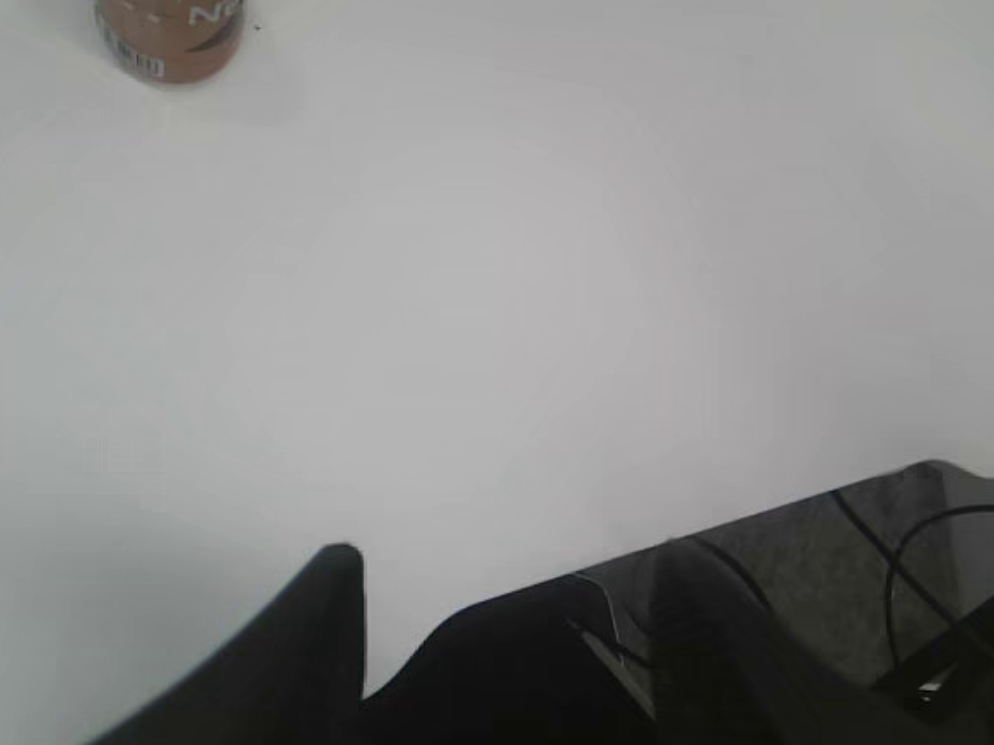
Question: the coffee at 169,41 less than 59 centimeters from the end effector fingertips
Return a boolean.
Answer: True

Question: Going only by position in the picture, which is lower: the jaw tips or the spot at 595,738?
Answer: The spot at 595,738

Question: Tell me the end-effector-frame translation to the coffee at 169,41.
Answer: 12.1 centimeters left / 7.8 centimeters up / 22.9 centimeters forward

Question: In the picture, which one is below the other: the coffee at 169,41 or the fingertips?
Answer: The fingertips

